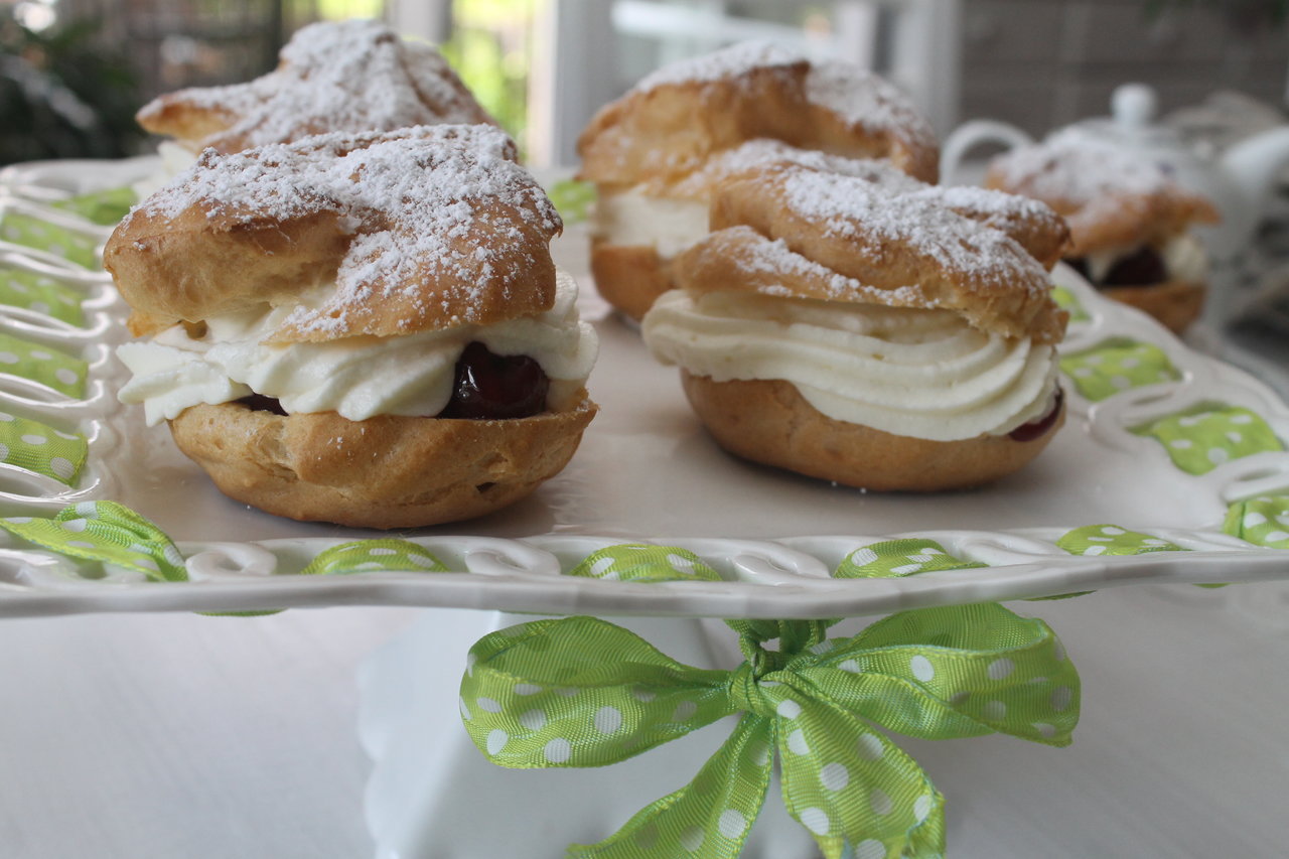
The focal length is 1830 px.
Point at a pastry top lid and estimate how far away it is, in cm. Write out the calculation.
Position in the image: (344, 238)
Edge pixels: (105, 253), (561, 226)
Apparent size = sqrt((561 - 105)^2 + (253 - 226)^2) = 457 px
Actual size ≈ 7.7 cm
Distance = focal length * actual size / apparent size = 1830 * 7.7 / 457 = 30.8 cm
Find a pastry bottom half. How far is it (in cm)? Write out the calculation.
Position in the image: (376, 460)
Edge pixels: (178, 445), (565, 460)
Apparent size = sqrt((565 - 178)^2 + (460 - 445)^2) = 387 px
Actual size ≈ 6.6 cm
Distance = focal length * actual size / apparent size = 1830 * 6.6 / 387 = 31.2 cm
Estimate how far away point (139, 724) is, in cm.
34.2
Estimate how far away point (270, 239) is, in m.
0.301
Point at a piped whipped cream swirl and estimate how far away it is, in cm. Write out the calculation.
Position in the image: (348, 366)
Edge pixels: (120, 392), (596, 349)
Apparent size = sqrt((596 - 120)^2 + (392 - 349)^2) = 478 px
Actual size ≈ 8.2 cm
Distance = focal length * actual size / apparent size = 1830 * 8.2 / 478 = 31.4 cm
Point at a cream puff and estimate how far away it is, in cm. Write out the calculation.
Position in the image: (360, 326)
Edge pixels: (109, 269), (588, 369)
Apparent size = sqrt((588 - 109)^2 + (369 - 269)^2) = 489 px
Actual size ≈ 8.3 cm
Distance = focal length * actual size / apparent size = 1830 * 8.3 / 489 = 31.1 cm
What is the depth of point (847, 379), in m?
0.355
